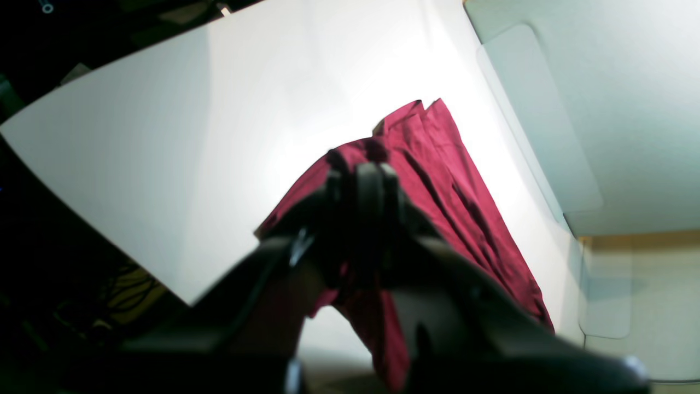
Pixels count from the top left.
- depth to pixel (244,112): 32.2 cm
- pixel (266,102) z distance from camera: 34.0 cm
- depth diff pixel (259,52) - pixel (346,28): -9.5 cm
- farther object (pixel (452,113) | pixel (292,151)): Pixel (452,113)
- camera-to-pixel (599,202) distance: 82.1 cm
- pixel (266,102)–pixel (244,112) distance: 3.0 cm
